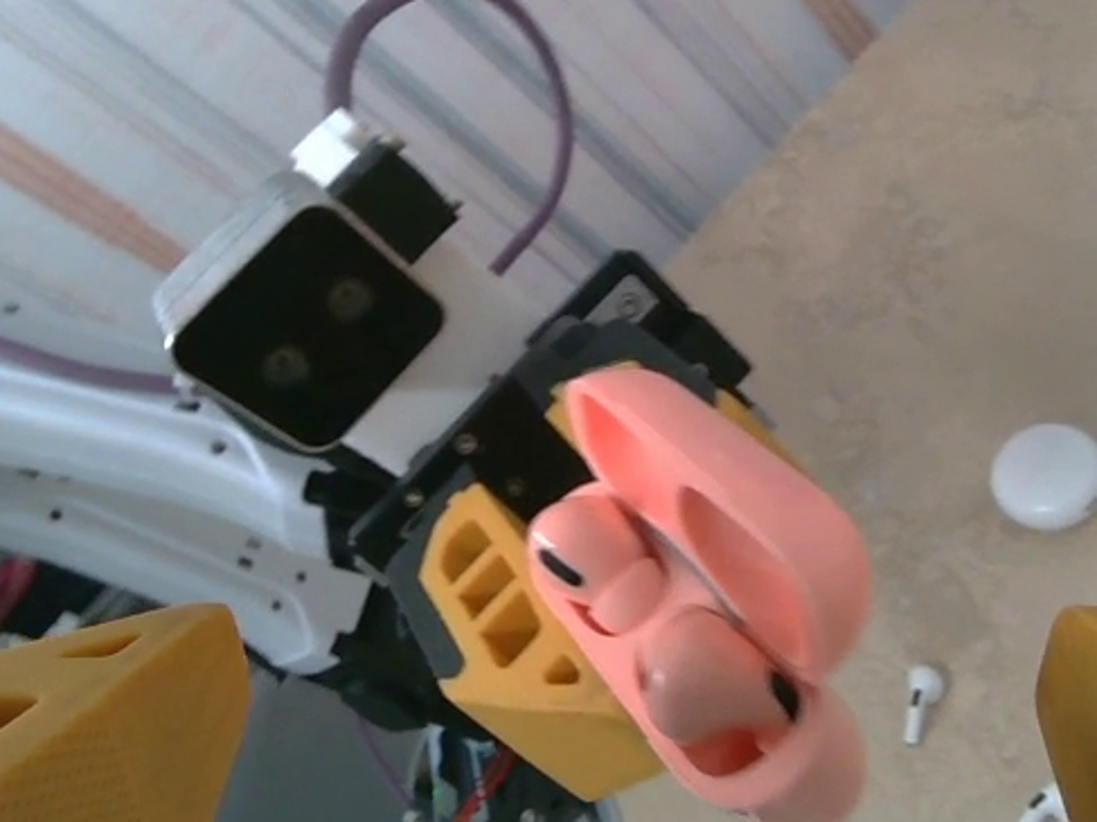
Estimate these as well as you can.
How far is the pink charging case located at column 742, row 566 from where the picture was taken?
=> 4.4 in
